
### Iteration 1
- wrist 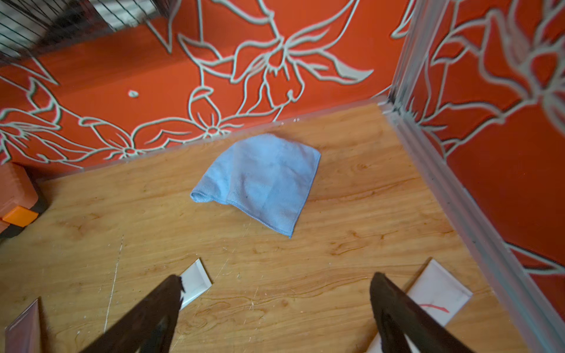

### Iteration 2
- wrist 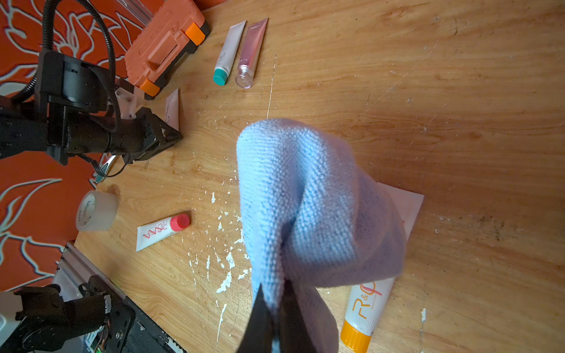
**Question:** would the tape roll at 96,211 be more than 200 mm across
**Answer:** no

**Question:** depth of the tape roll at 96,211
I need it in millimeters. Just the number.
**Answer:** 480

